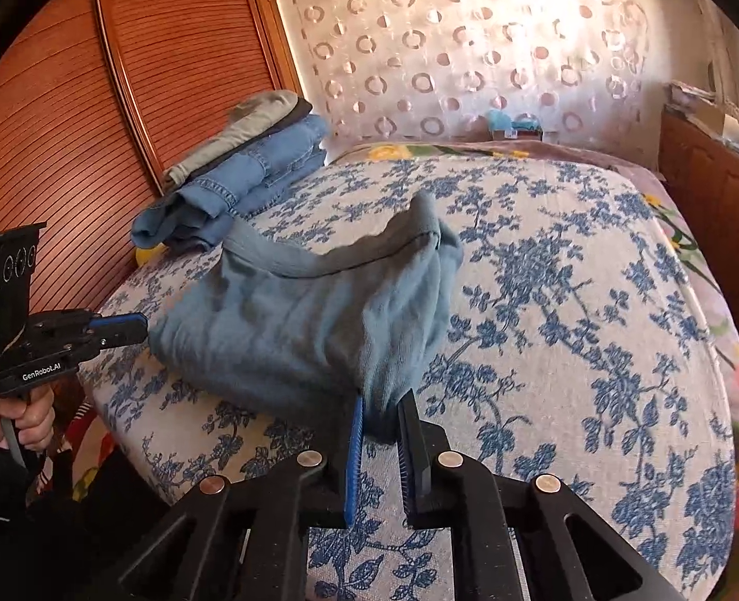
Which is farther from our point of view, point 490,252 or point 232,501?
point 490,252

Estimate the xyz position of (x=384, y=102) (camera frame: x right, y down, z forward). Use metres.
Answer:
(0.092, -1.219, 1.759)

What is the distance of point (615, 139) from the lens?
4.505ft

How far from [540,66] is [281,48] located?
1537 mm

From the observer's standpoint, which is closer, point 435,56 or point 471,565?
point 471,565

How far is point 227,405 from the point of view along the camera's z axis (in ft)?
0.623

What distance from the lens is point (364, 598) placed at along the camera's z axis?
0.308 feet

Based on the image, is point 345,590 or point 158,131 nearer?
point 345,590

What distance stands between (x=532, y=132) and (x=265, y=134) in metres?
1.611

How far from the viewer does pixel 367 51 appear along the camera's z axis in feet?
5.123

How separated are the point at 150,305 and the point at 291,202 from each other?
0.225 meters

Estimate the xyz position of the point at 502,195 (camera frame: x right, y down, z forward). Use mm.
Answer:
(137, -110, 308)

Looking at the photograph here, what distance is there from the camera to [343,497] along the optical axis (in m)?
0.067

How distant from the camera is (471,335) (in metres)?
0.186

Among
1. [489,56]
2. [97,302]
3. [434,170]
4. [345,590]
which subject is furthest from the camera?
[489,56]

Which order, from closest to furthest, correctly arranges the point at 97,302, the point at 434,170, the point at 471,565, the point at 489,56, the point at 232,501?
1. the point at 471,565
2. the point at 232,501
3. the point at 434,170
4. the point at 97,302
5. the point at 489,56

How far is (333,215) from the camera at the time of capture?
352 millimetres

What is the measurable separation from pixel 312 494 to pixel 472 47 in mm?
2047

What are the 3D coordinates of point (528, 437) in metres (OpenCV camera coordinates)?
(0.075, 0.064, 0.132)

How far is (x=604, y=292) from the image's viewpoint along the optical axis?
184 mm

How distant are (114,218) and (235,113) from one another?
0.611 metres

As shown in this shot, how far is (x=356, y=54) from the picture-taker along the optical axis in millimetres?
1593

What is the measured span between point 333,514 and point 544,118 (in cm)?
208.7
